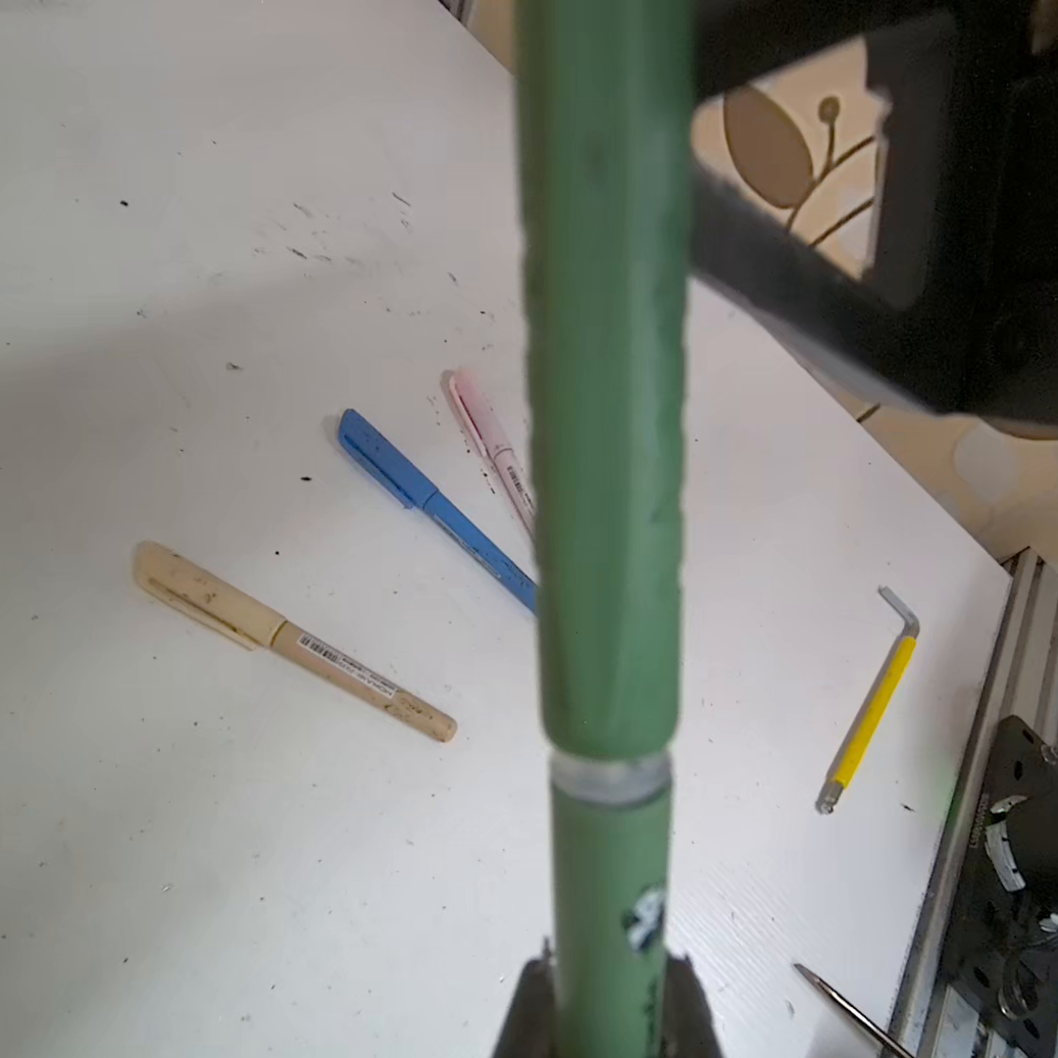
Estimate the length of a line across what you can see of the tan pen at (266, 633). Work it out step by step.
Physical size: about 13.8 cm
Edge pixels: (135, 557), (449, 739)
Size in pixels = sqrt((449 - 135)^2 + (739 - 557)^2) = 363 px
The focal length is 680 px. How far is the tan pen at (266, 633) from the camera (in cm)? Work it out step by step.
Distance from the camera = focal length * physical size / size in pixels = 680 * 13.8 / 363 = 25.9 cm
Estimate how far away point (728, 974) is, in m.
0.302
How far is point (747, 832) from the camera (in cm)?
34.1
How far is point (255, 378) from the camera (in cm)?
33.5
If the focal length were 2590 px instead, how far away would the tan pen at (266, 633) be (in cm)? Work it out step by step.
Distance from the camera = focal length * physical size / size in pixels = 2590 * 13.8 / 363 = 98.5 cm
